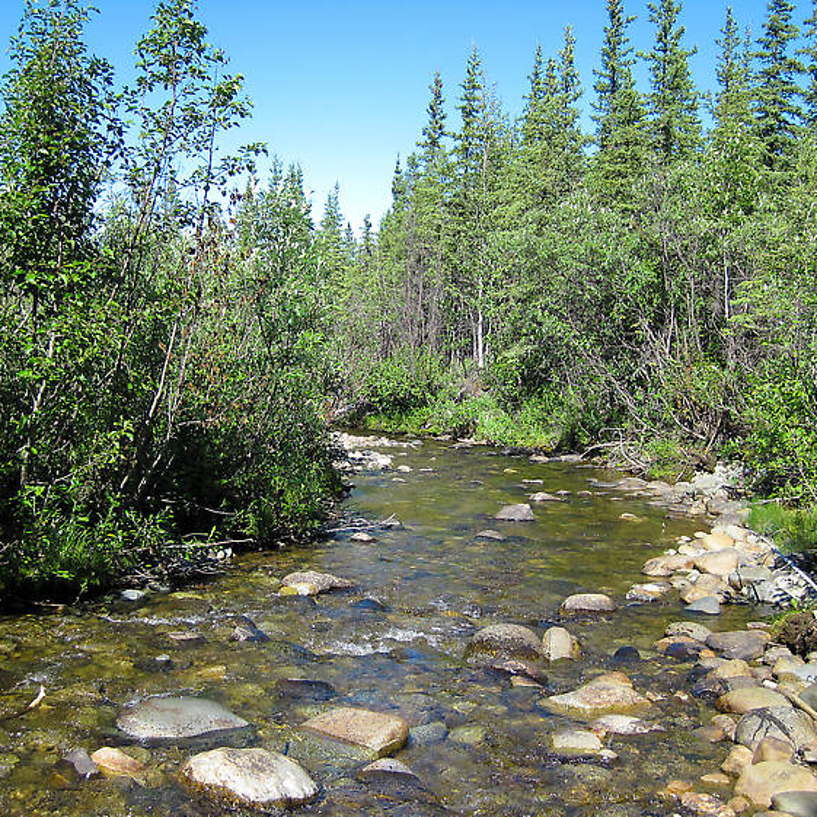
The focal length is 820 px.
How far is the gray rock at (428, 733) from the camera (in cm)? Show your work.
Opposite edges: (408, 738), (448, 730)
Physical size ≈ 34.1 cm
Apparent size = √((448 - 408)² + (738 - 730)²) = 41 px
Distance from the camera = focal length × physical size / apparent size = 820 × 34.1 / 41 = 682.0 cm
